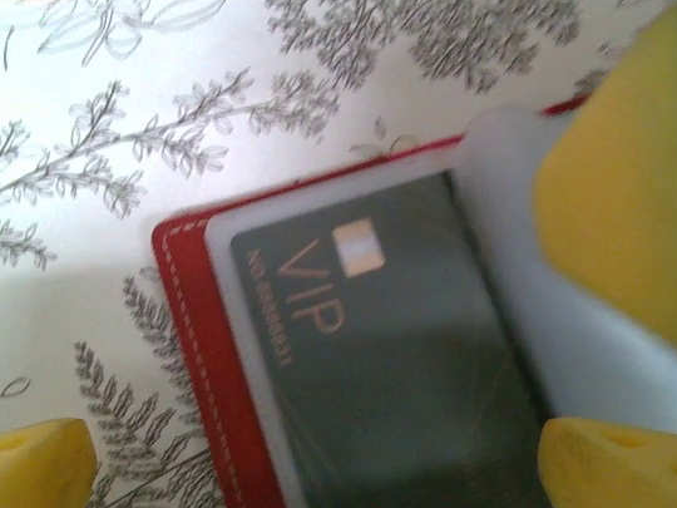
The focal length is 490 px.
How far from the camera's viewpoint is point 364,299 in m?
0.103

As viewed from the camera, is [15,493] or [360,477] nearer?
[15,493]

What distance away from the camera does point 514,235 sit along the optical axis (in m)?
0.103

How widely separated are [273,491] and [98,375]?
4.7 centimetres

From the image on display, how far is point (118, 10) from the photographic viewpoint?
12.7 cm

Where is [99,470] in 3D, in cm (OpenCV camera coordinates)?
(-5.2, 4.8, 10.4)

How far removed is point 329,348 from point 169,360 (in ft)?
0.123

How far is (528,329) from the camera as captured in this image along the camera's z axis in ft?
0.337

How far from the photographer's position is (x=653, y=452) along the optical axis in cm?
7.5

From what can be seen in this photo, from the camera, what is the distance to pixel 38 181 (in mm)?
117

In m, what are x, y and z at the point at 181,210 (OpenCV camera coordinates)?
(-0.038, -0.011, 0.116)

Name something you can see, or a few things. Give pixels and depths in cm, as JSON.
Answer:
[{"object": "open card holder", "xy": [189, 321], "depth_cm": 10.5}]

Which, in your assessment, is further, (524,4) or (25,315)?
(524,4)

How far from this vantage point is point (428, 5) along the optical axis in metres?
0.130

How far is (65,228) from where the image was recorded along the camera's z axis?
115mm

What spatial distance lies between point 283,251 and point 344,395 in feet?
0.107

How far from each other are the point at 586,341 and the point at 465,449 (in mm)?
32
